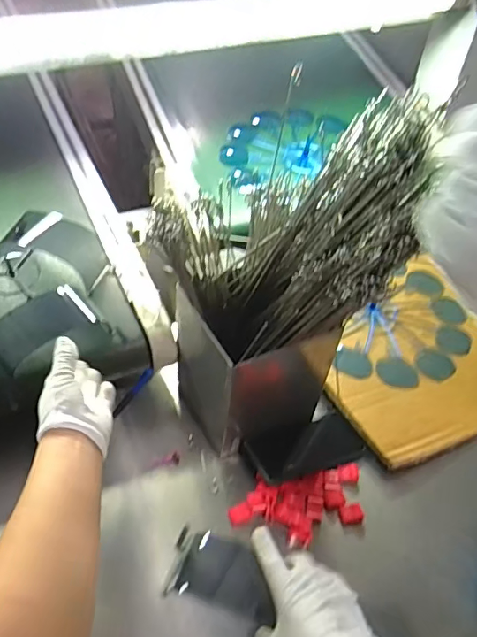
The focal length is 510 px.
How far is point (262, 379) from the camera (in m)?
0.617
